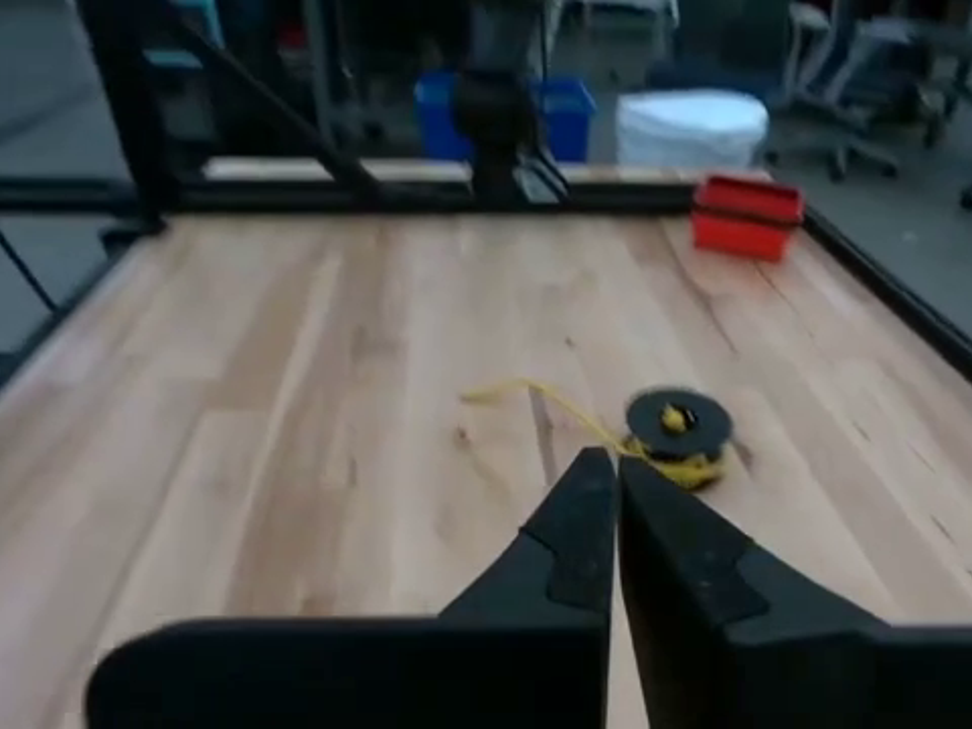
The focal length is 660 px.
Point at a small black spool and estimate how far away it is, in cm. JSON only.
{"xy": [701, 438], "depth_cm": 39.8}
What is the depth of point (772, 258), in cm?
69.5
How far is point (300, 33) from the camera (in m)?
2.442
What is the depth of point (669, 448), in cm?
39.1
